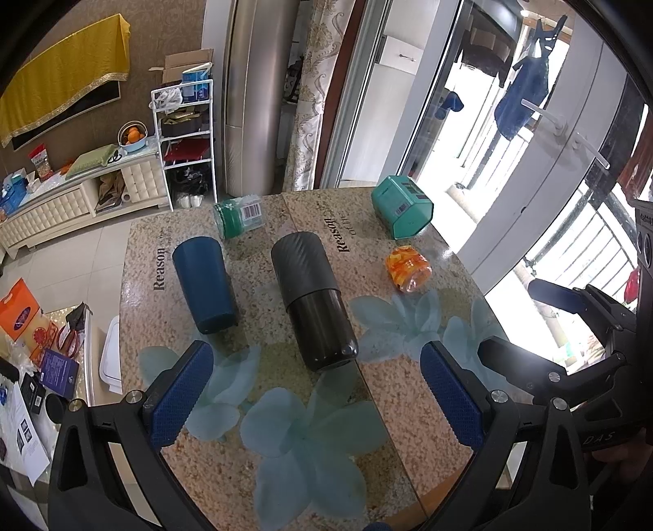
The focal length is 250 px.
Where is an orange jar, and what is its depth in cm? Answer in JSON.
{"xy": [408, 270], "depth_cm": 37.1}
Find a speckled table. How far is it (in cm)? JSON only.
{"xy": [408, 409], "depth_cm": 29.3}
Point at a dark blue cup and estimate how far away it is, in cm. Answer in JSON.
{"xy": [204, 282], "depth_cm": 28.7}
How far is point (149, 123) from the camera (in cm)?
114.2
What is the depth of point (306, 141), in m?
1.28
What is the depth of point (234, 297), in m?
0.35
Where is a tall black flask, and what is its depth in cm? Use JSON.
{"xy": [312, 302], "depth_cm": 29.1}
